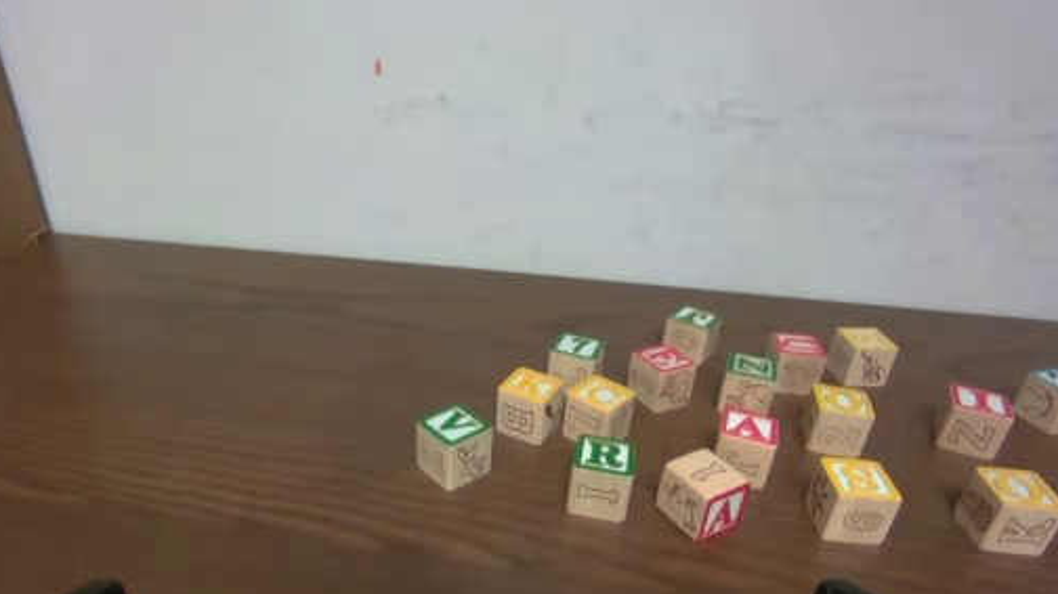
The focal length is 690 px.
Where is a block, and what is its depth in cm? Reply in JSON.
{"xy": [1010, 511], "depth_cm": 31.9}
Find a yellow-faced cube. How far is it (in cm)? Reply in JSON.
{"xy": [838, 416], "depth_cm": 38.3}
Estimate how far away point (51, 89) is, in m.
0.618
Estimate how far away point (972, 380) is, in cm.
47.3
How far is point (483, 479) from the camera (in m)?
0.373
